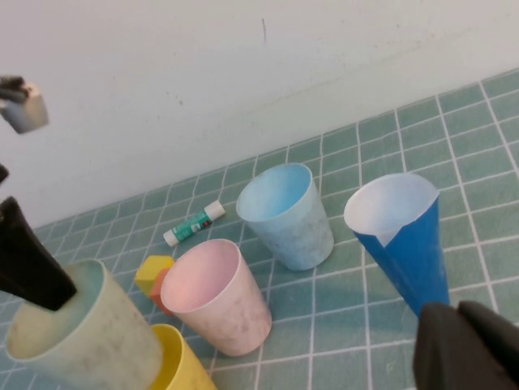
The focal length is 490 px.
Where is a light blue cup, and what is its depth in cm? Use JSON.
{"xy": [296, 225], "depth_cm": 44.5}
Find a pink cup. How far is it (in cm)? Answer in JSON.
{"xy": [209, 288], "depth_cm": 47.3}
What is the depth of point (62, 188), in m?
0.810
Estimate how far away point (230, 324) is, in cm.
41.4
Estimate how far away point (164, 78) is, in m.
0.642
